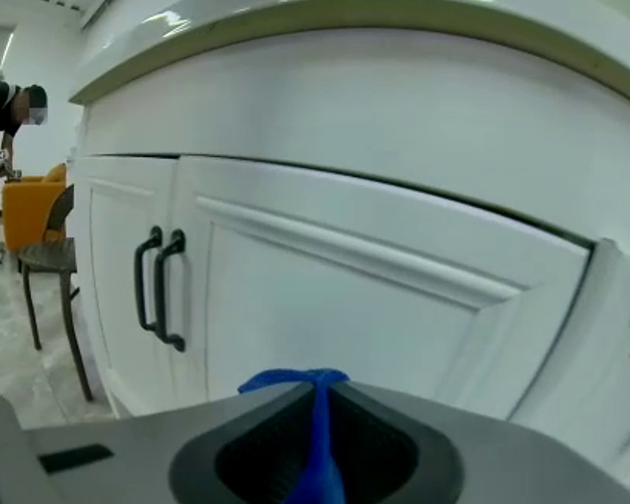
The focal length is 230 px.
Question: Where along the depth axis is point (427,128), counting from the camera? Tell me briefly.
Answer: That's 4.4in.

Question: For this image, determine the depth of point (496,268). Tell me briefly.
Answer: Roughly 4.1in from the viewpoint.

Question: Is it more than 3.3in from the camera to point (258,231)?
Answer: yes

